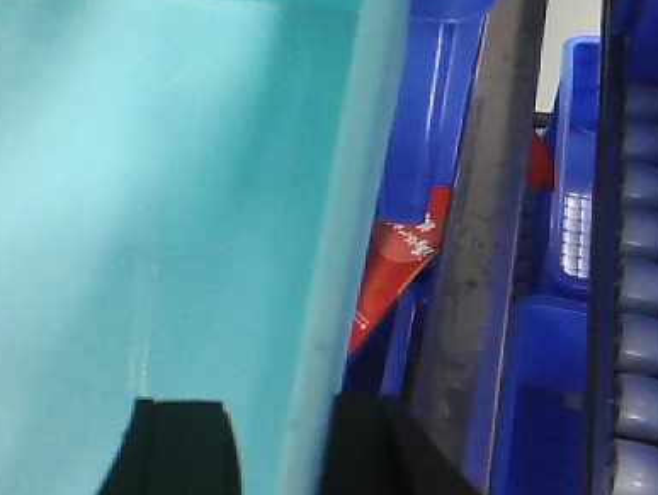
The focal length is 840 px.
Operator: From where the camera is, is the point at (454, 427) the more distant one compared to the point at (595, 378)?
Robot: no
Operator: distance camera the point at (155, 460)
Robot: 9.5 cm
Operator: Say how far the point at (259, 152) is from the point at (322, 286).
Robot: 8.7 cm
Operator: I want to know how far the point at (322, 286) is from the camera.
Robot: 13.9 cm
